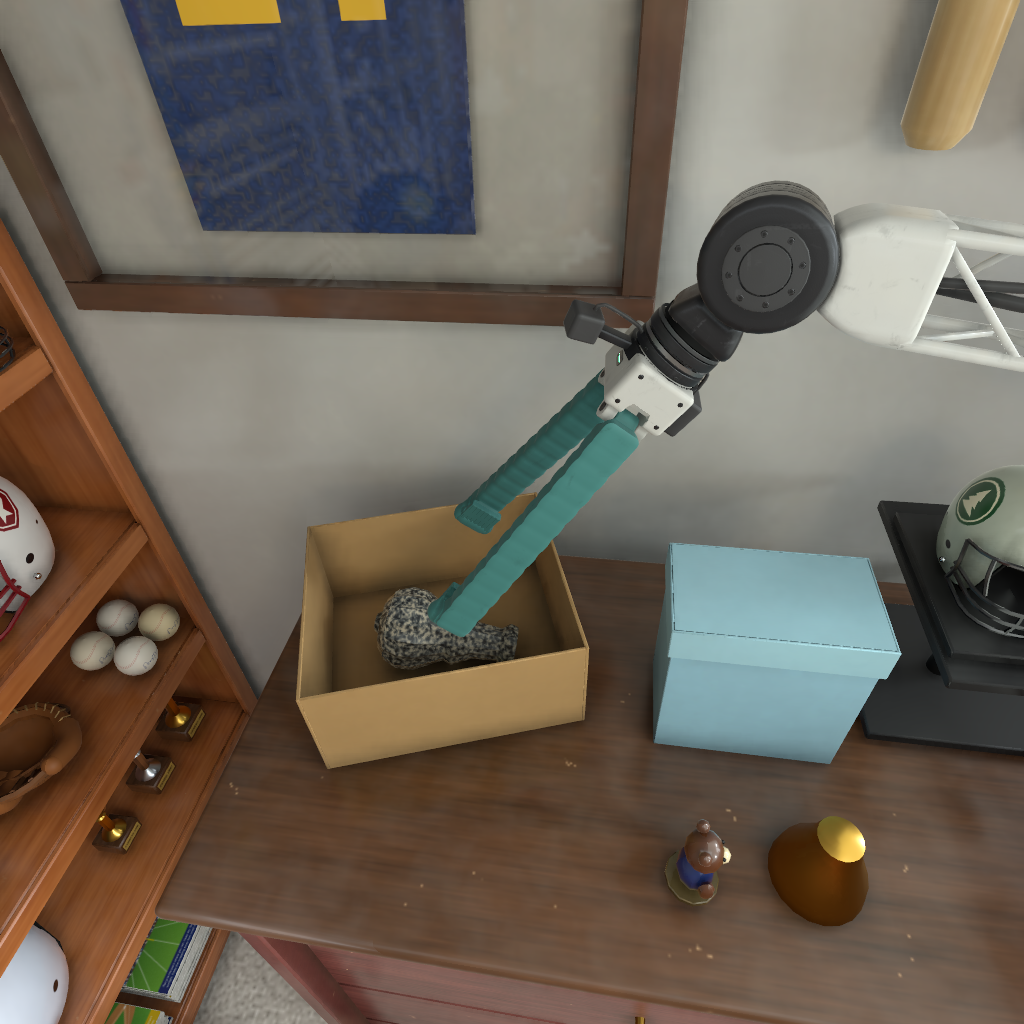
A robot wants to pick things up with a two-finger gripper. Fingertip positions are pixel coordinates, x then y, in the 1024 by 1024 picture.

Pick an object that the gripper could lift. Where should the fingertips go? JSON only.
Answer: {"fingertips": [[672, 838], [737, 874]]}

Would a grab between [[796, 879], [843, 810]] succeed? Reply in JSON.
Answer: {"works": true}

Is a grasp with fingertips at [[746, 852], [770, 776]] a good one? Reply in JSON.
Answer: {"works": false, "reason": "misses"}

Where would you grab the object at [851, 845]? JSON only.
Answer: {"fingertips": [[793, 812], [878, 887]]}

